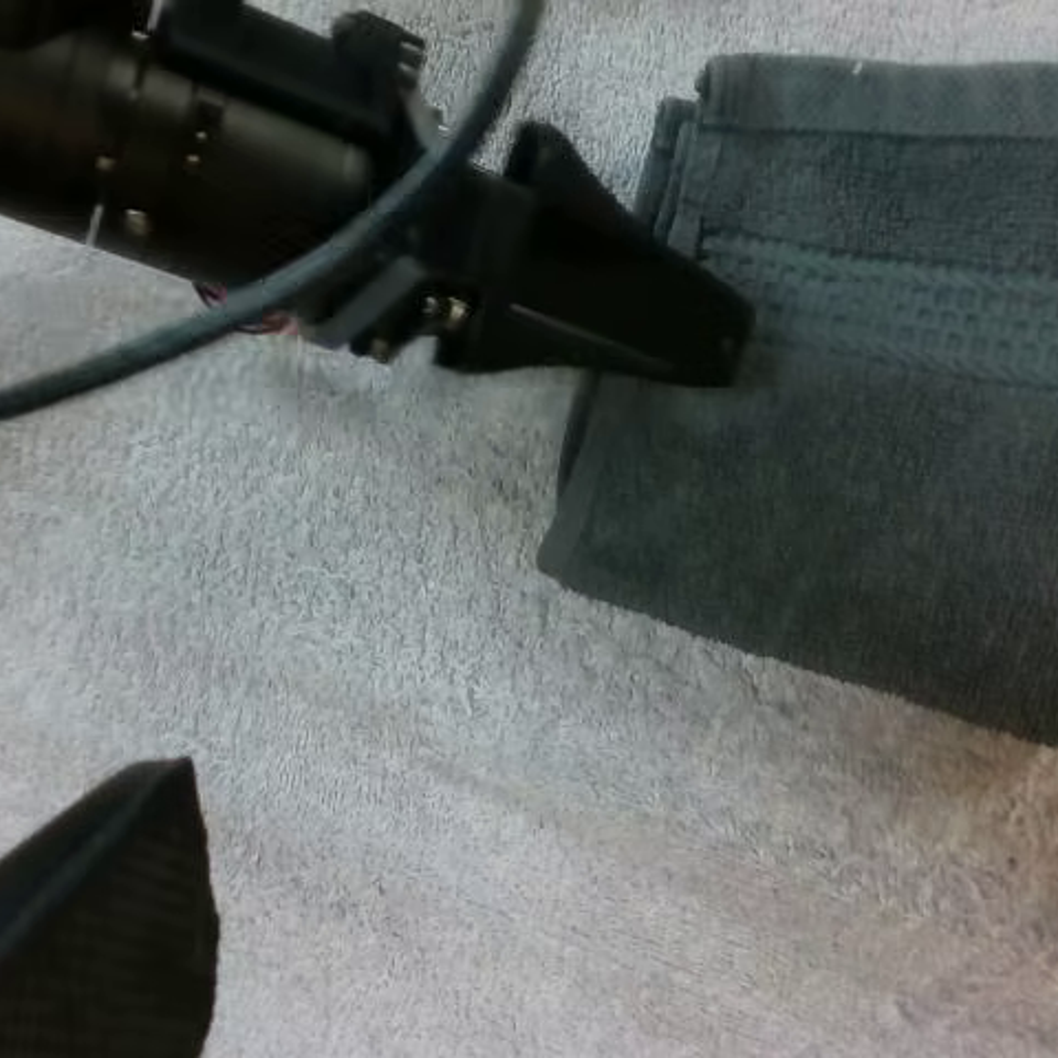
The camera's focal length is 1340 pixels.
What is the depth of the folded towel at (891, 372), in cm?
35.9
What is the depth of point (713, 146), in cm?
38.7
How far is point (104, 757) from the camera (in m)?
0.429
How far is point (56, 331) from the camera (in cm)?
47.1
